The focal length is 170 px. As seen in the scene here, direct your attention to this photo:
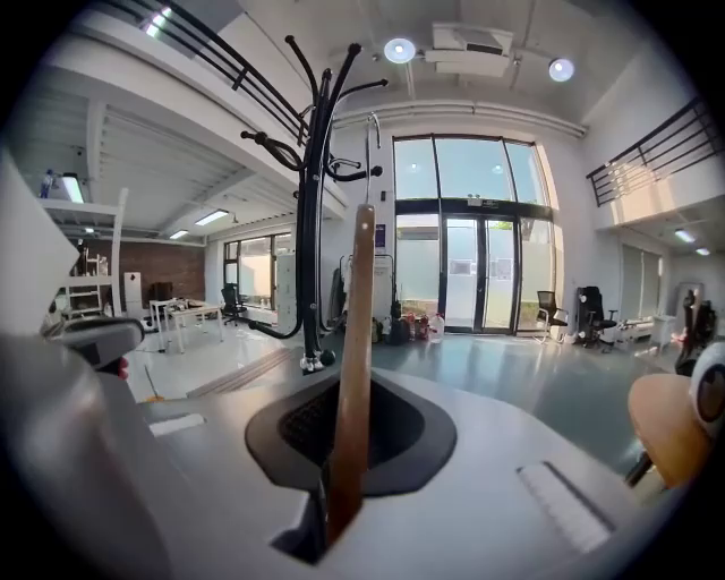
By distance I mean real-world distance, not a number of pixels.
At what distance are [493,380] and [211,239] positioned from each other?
7.597 m

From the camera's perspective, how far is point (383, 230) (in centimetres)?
315.6

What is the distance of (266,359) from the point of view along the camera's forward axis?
2.277 m

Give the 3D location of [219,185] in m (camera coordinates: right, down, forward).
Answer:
(-2.158, -1.503, 1.934)

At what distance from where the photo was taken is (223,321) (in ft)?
13.241

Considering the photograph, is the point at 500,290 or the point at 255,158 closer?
the point at 255,158

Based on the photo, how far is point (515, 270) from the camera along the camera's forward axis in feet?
8.969

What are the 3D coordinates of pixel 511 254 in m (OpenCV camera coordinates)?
(2.978, -0.597, 2.752)

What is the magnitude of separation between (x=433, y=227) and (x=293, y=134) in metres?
2.926

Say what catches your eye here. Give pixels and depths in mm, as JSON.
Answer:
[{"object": "rack", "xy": [313, 225], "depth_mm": 316}]

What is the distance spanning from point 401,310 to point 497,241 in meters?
2.388

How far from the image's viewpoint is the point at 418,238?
10.626ft

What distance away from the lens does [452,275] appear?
3123mm

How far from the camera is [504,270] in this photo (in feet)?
9.241

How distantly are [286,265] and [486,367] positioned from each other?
150.11 inches

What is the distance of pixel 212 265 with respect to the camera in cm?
453.1

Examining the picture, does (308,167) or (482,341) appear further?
(482,341)

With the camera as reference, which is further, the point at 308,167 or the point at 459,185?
the point at 459,185
